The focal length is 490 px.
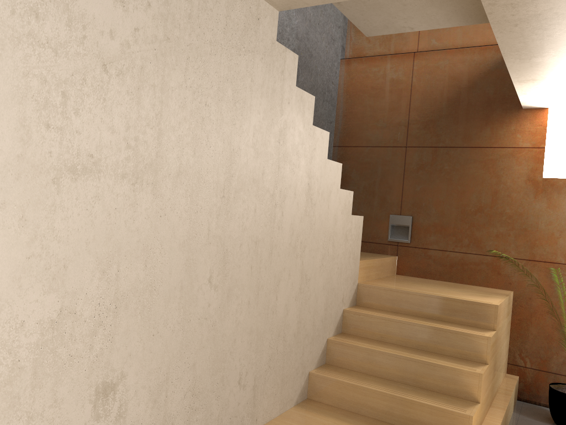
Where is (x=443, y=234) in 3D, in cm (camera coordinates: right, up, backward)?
(151, -21, -460)

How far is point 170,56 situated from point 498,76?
3456mm

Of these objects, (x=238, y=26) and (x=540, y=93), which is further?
(x=540, y=93)

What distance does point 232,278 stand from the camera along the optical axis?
247 cm

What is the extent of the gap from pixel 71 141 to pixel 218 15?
98 centimetres

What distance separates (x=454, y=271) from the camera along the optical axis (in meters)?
4.54

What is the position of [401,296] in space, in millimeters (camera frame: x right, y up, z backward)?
(911, -644, -3768)

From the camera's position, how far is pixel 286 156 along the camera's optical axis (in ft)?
9.31

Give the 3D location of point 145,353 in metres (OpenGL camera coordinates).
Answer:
(-0.56, -0.57, -1.99)

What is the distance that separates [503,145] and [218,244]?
3.13m

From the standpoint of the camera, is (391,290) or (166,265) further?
(391,290)

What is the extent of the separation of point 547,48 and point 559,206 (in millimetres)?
1742

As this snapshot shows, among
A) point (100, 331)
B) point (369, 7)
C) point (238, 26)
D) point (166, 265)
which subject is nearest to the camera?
point (100, 331)

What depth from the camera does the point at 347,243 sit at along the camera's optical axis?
3.71 meters

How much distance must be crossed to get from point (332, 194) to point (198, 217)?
55.6 inches

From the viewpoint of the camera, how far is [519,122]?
4.31 meters

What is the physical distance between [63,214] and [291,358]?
1.88 meters

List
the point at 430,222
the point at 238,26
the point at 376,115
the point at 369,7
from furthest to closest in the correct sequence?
the point at 376,115, the point at 430,222, the point at 369,7, the point at 238,26

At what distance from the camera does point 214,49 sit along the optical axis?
87.7 inches

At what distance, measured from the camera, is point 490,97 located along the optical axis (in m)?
4.44

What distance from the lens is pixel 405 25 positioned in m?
3.46

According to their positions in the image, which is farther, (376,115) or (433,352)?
(376,115)

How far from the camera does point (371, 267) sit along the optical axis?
4188 millimetres
